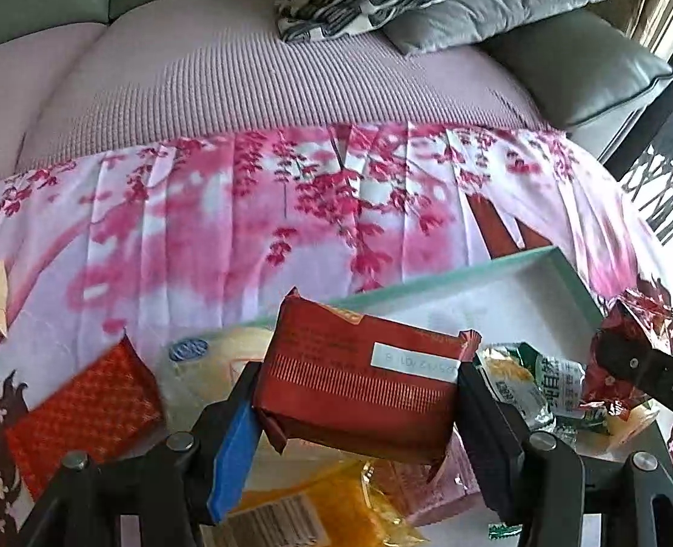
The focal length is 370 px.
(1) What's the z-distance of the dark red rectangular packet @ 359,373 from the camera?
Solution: Approximately 10.6 cm.
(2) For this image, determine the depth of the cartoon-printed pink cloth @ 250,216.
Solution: Approximately 26.4 cm.
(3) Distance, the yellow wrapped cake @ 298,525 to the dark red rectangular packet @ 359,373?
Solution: Approximately 7.1 cm.
